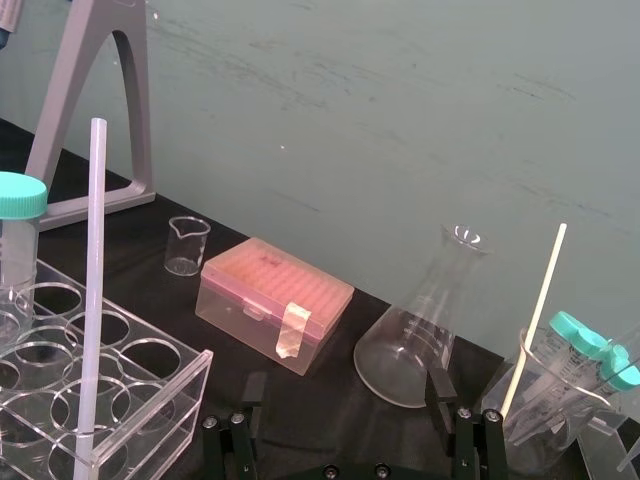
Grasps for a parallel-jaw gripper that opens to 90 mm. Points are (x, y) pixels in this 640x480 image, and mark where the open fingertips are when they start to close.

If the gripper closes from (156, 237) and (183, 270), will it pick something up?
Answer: Yes

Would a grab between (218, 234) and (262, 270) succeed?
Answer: No

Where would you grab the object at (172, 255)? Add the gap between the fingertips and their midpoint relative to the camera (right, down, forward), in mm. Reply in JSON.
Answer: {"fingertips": [[153, 245], [214, 256]], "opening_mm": 60, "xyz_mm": [-140, 5, 397]}

